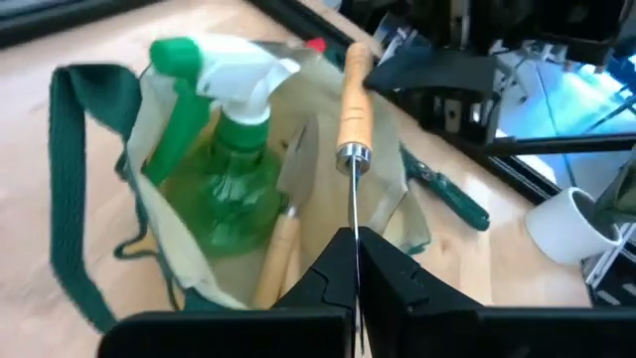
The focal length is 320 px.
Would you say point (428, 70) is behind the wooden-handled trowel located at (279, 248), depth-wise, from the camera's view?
no
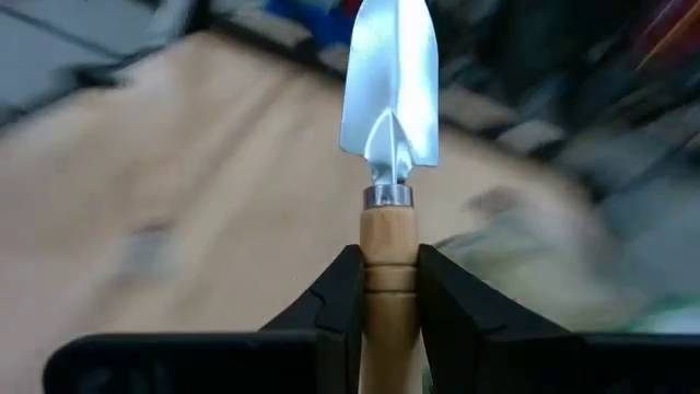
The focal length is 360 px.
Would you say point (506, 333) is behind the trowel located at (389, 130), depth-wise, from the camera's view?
no
